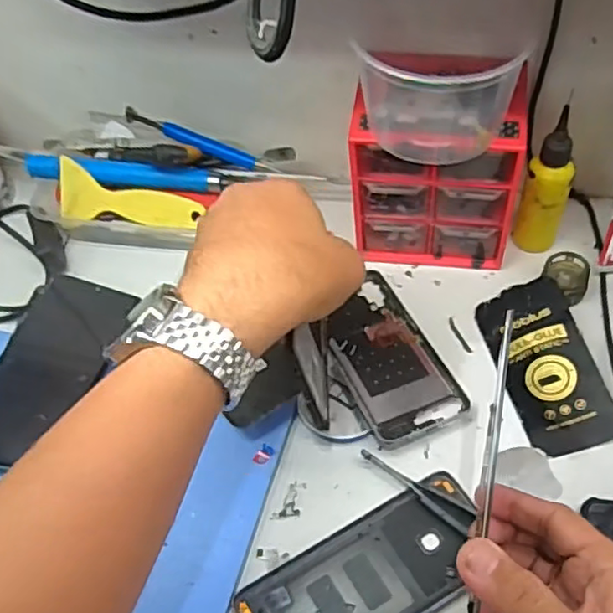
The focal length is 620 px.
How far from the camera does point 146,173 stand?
22.72 inches

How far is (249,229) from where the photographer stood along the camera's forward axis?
1.146 ft

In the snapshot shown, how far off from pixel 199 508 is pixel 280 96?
0.338 meters

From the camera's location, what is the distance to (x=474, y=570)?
0.240m

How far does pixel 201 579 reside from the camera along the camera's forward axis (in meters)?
0.382

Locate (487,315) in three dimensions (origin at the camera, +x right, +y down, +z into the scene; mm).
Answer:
(149, 12, 497)

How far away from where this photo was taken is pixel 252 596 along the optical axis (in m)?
0.375

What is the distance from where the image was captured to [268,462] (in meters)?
0.433

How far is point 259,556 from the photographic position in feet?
1.294

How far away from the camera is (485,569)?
0.239m

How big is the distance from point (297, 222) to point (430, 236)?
0.206 meters

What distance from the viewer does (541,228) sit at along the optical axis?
0.527 metres

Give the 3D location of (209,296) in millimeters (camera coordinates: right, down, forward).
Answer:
(-43, 0, 310)

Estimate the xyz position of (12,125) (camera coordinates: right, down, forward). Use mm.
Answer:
(-252, -145, 636)

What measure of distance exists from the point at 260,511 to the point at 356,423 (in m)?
0.097

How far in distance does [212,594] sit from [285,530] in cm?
6.2
